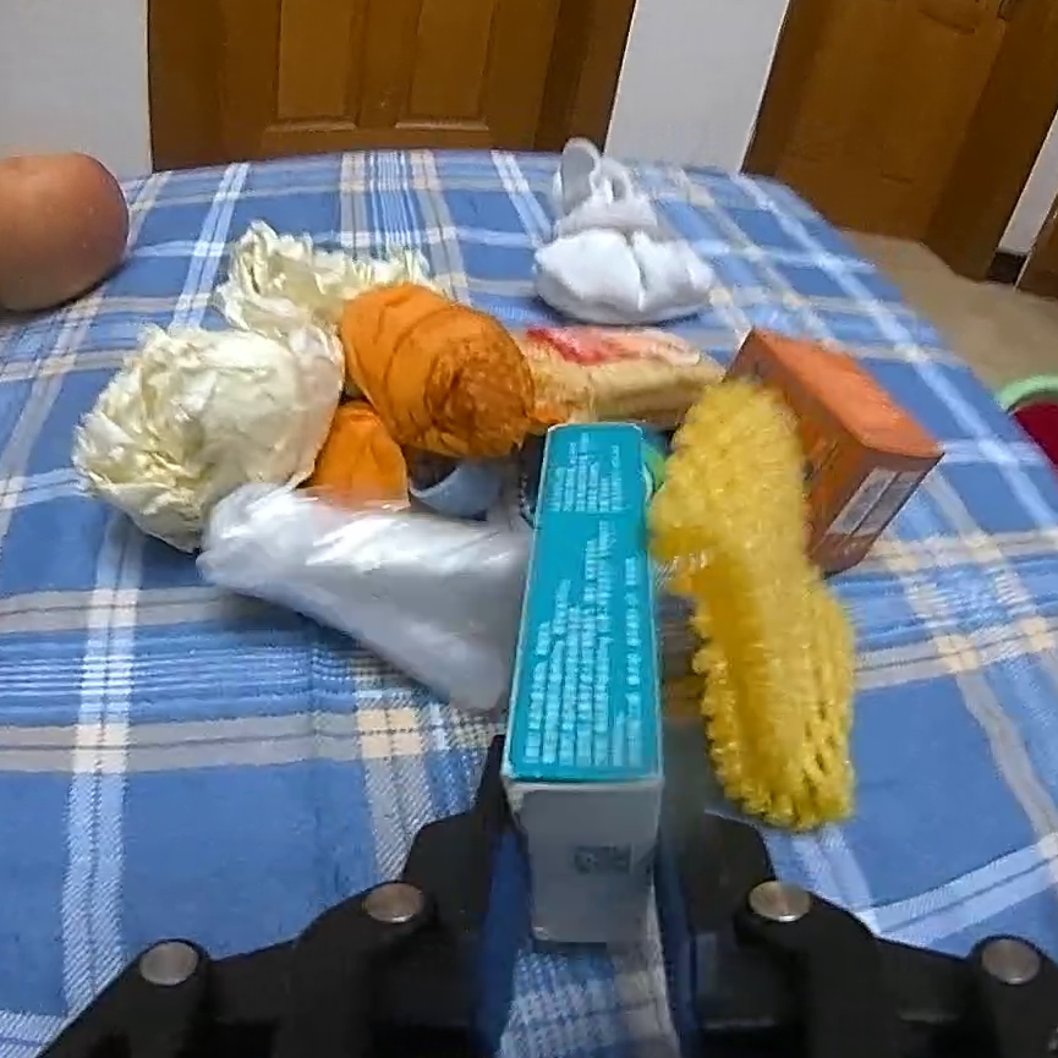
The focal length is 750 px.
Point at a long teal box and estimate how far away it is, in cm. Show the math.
Position in the image: (590, 603)
Opposite edges: (513, 685), (661, 685)
Apparent size = 661 - 513 = 148 px
Actual size ~ 2.0 cm
Distance = focal length * actual size / apparent size = 750 * 2.0 / 148 = 10.1 cm
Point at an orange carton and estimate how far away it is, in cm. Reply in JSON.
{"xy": [834, 444], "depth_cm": 16.8}
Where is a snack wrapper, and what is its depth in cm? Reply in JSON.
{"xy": [620, 371], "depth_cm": 19.7}
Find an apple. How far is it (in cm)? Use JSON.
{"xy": [45, 230], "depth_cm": 20.3}
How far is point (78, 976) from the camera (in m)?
0.100
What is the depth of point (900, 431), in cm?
18.1
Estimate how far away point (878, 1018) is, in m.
0.059
